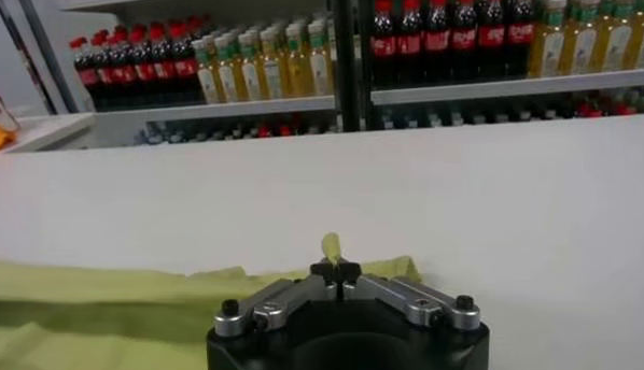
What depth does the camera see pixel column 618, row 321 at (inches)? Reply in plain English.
The picture puts pixel column 618, row 321 at a depth of 9.3 inches.
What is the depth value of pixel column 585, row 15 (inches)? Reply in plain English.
Along the camera's viewing axis, pixel column 585, row 15 is 34.6 inches out.
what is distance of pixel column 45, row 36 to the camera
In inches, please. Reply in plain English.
The depth at pixel column 45, row 36 is 69.2 inches.
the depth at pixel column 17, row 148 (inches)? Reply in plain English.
The camera's distance to pixel column 17, row 148 comes out to 30.7 inches.
